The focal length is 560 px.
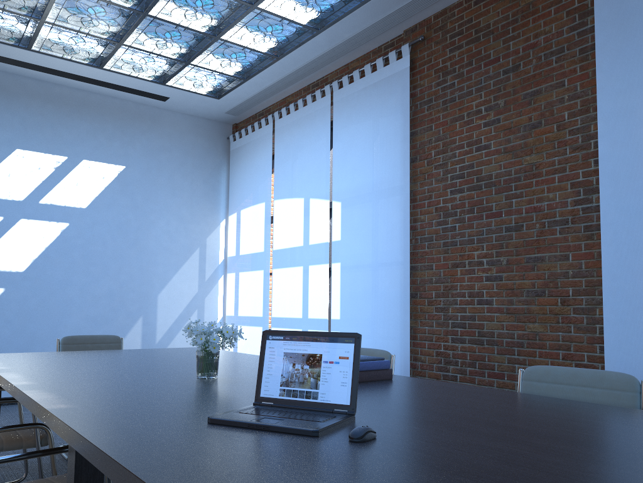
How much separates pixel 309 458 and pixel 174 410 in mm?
767

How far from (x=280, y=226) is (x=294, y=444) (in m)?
5.80

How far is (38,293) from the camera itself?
22.5ft

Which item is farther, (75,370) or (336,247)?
(336,247)

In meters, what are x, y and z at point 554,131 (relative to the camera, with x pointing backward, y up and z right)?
(-4.25, 1.01, 1.78)

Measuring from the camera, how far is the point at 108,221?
741cm

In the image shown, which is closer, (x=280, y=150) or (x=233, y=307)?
(x=280, y=150)

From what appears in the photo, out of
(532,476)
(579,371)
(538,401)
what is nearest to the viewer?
(532,476)

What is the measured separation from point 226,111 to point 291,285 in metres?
2.88

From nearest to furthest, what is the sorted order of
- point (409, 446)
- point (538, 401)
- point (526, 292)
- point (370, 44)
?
point (409, 446), point (538, 401), point (526, 292), point (370, 44)

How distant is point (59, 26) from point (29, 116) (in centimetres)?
168

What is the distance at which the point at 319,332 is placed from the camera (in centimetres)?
193

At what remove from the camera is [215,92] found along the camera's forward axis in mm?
7378

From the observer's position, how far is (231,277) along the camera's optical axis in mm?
8172

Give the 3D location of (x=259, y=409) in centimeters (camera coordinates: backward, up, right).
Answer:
(-188, -49, -21)

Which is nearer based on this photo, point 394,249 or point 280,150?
point 394,249

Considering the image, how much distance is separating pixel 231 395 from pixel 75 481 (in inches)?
25.5

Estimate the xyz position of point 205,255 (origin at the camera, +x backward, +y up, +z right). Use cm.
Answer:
(-821, 12, -171)

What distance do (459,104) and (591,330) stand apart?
228 cm

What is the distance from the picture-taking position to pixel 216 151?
27.6 ft

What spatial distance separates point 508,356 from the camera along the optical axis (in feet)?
14.6

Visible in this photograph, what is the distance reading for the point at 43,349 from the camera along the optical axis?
269 inches

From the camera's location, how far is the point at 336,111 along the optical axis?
6.35 meters
